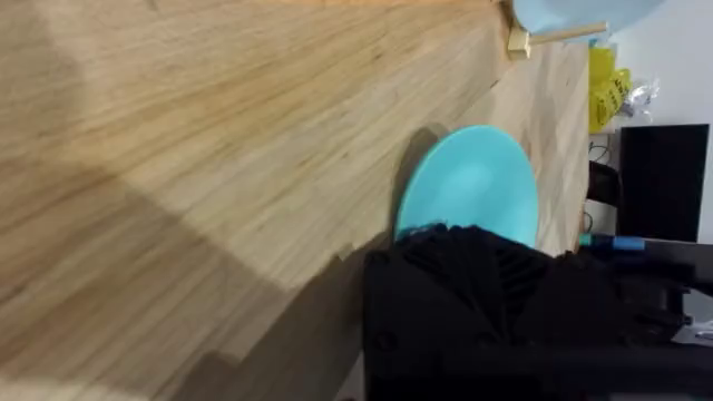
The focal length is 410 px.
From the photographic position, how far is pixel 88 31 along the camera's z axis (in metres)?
0.083

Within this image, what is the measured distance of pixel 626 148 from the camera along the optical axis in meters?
2.064

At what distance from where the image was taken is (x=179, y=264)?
0.102 meters

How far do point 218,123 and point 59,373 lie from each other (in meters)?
0.067

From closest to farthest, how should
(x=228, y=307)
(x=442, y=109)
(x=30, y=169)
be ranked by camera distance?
(x=30, y=169), (x=228, y=307), (x=442, y=109)

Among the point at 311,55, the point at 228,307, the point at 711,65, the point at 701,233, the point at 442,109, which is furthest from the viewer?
the point at 701,233

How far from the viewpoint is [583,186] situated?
0.905 metres

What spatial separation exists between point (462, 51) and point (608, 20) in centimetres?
15.7

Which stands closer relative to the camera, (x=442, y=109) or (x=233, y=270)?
(x=233, y=270)

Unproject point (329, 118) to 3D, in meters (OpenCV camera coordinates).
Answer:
(-0.009, -0.032, 0.149)

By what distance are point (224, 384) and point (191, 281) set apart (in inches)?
1.32

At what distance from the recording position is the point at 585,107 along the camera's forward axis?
35.04 inches

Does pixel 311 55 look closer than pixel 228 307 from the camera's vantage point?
No

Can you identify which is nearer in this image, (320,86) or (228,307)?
(228,307)

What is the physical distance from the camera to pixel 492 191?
211mm

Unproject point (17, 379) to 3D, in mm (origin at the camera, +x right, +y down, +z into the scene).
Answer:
(-63, 33, 76)

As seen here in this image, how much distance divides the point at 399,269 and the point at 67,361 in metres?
0.107

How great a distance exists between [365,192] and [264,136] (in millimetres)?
60

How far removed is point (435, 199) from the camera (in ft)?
0.641

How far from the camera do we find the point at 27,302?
0.251ft

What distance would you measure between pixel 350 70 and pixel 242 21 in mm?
53

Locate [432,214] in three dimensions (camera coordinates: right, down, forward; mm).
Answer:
(38, 5, 195)

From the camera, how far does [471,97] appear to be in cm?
27.7
